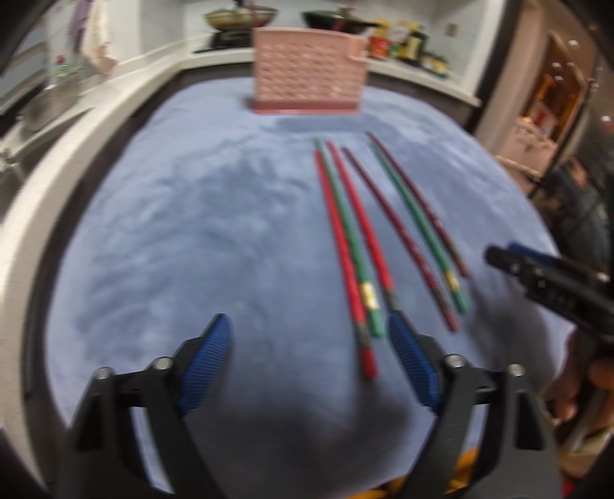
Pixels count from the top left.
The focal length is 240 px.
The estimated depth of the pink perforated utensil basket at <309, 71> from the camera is 279mm.
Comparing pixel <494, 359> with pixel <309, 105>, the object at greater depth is pixel <309, 105>.
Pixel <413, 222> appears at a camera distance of 216mm.
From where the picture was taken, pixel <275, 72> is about 273mm away.
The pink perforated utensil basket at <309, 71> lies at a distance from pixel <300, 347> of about 355mm.
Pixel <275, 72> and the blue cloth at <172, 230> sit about 270mm from each other.
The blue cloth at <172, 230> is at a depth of 175mm.
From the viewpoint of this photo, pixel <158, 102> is 429mm away.
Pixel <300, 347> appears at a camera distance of 140mm.
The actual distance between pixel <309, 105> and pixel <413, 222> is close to 255mm.
